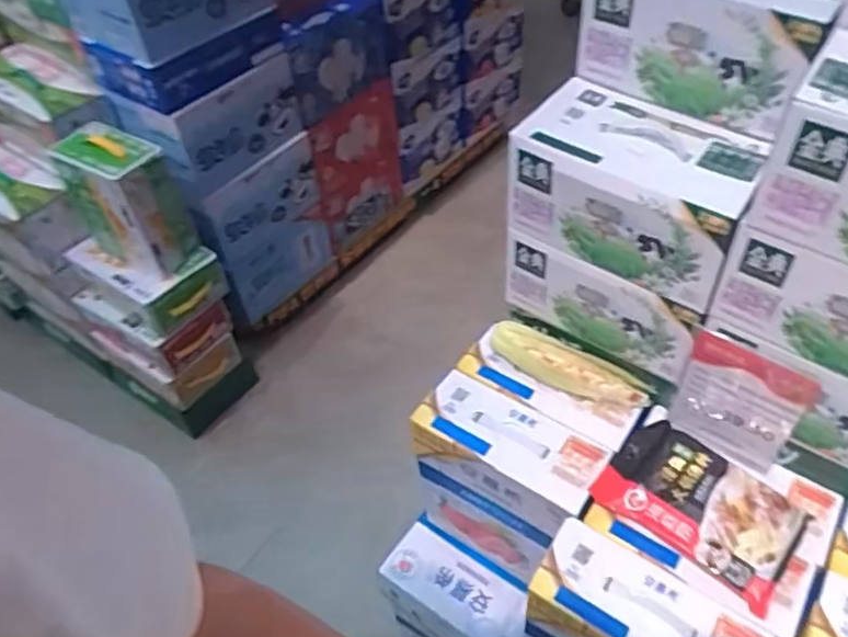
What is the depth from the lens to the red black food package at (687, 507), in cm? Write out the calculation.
Edge pixels: (615, 453), (785, 570)
Actual size parallel to the image plane ≈ 27.0 cm
Apparent size = √((785 - 615)² + (570 - 453)²) = 206 px
Focal length ≈ 680 px
Distance from the camera = focal length × actual size / apparent size = 680 × 27.0 / 206 = 89.1 cm
